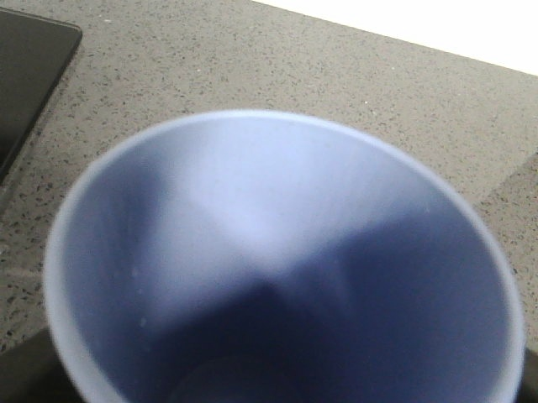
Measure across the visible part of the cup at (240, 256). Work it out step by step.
Real size ≈ 6.8 cm
Edge pixels: (45, 256), (503, 256)
Size in the image = 503 - 45 = 458 px
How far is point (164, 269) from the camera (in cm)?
9.6
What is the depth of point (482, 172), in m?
0.302
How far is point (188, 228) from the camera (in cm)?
9.7
